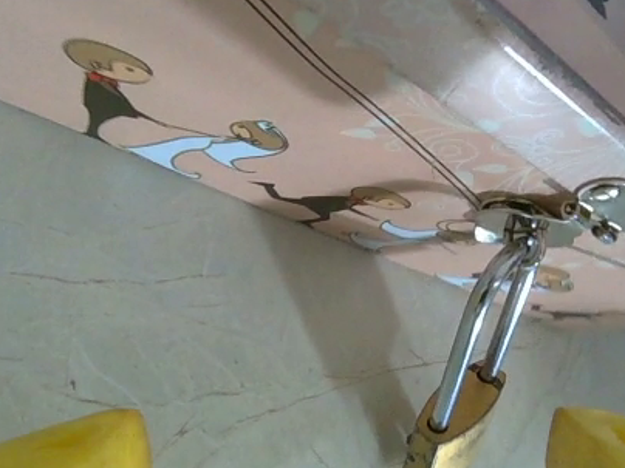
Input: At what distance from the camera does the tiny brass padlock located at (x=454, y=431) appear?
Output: 14.2cm
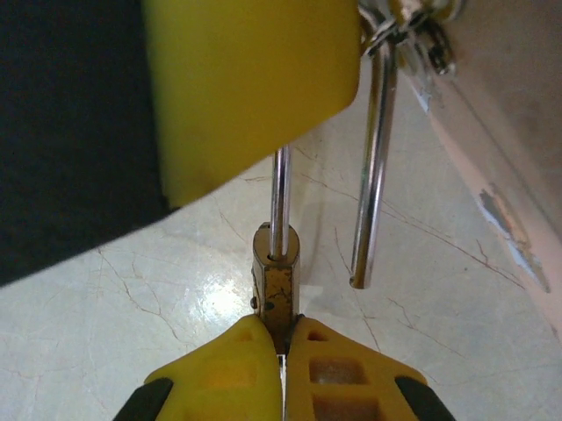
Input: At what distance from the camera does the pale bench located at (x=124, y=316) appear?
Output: 14.7cm
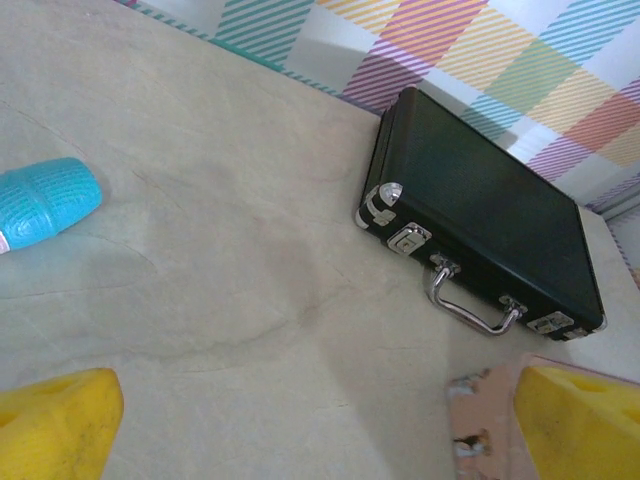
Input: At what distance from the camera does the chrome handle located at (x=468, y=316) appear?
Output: 40.1cm
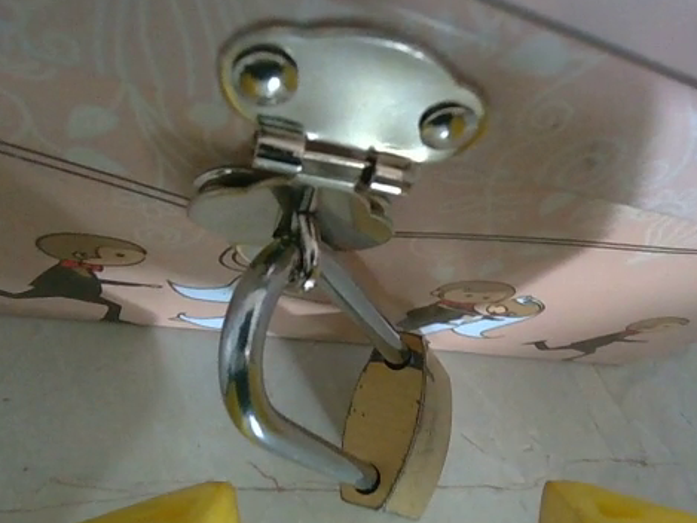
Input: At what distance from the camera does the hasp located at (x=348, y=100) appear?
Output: 5.1cm
